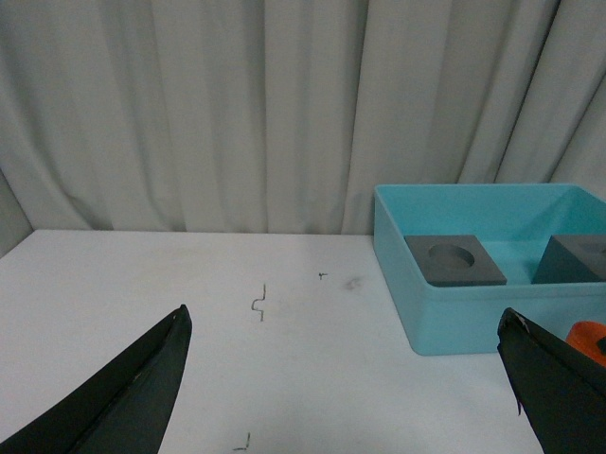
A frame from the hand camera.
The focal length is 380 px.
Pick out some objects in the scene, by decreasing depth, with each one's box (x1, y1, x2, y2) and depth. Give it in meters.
dark gray foam block: [533, 235, 606, 284], 0.446 m
dark gray foam block: [404, 235, 507, 287], 0.439 m
orange object: [566, 321, 606, 367], 0.331 m

